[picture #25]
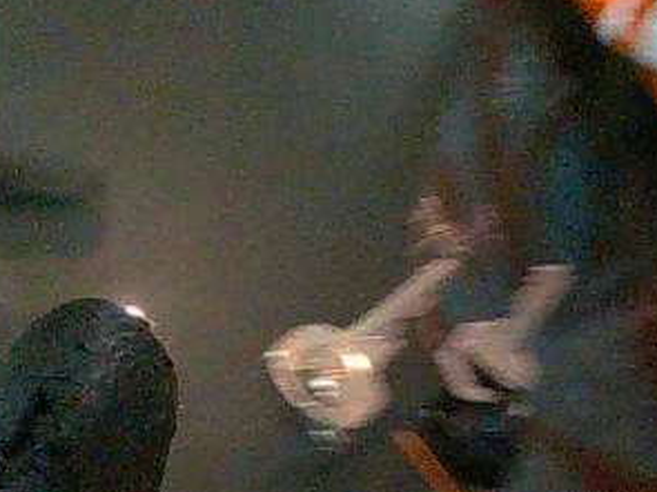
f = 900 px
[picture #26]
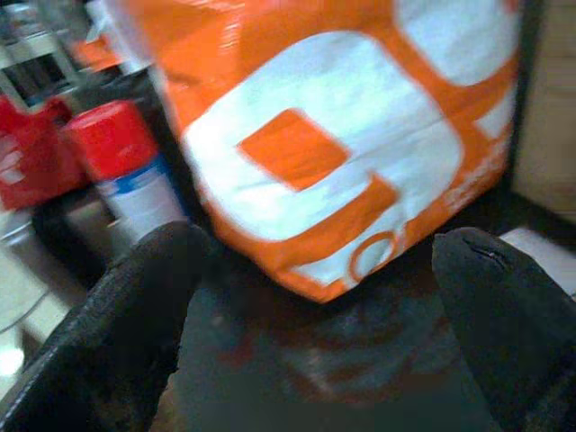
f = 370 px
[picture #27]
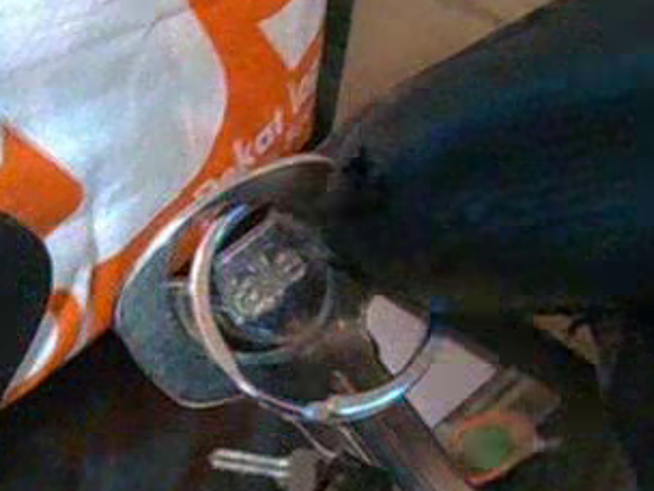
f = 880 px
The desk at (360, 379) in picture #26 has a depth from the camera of 11.7 inches.
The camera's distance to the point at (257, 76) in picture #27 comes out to 13.1 inches.
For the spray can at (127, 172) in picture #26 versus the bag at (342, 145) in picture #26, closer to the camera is the bag.
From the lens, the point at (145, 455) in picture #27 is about 12.4 inches away.
